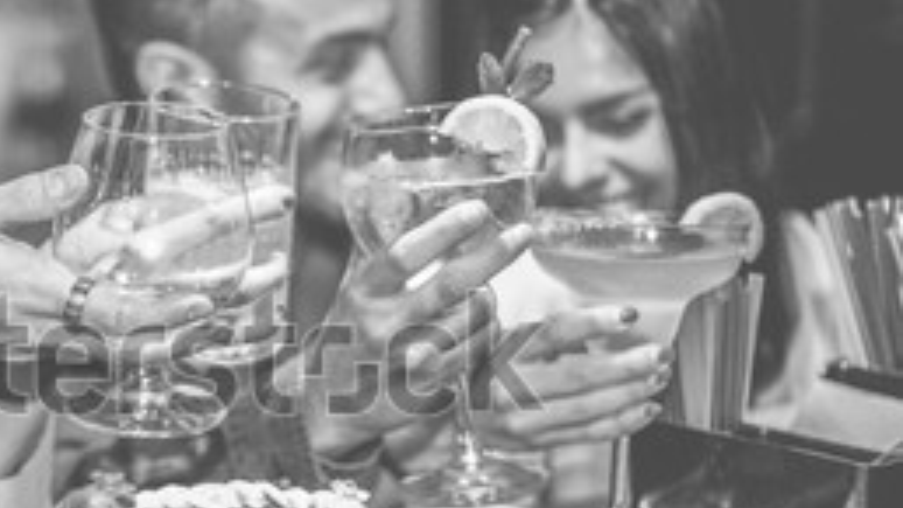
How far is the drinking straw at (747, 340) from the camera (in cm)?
186.4
